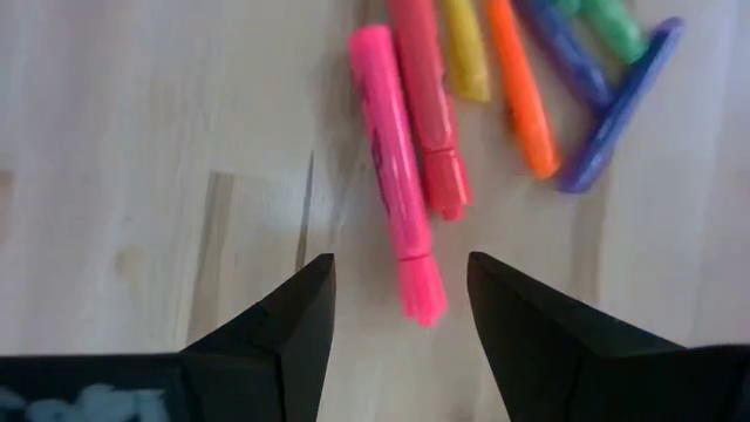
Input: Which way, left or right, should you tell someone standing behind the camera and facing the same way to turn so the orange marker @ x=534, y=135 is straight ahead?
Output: Right.
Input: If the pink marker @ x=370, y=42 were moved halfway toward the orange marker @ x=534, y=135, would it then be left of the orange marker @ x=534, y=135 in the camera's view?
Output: Yes.
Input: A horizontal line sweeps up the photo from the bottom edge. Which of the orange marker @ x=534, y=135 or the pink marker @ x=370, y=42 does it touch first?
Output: The orange marker.
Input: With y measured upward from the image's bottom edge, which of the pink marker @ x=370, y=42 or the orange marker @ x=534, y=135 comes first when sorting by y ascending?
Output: The orange marker.
